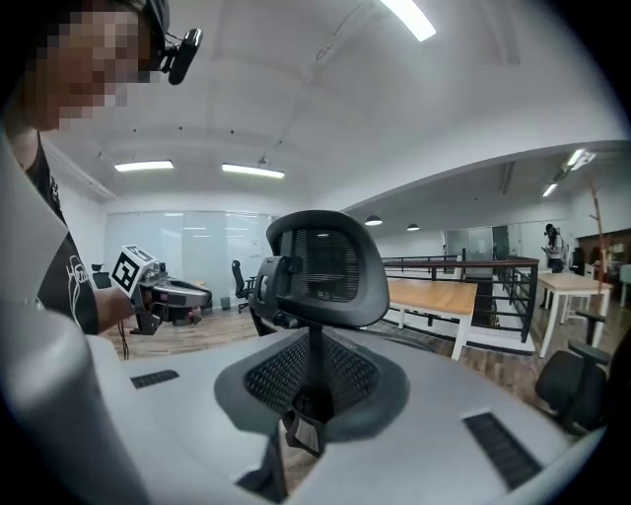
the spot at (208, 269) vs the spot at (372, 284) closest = spot at (372, 284)
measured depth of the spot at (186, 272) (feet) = 9.1
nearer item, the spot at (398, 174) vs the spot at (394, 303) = spot at (394, 303)
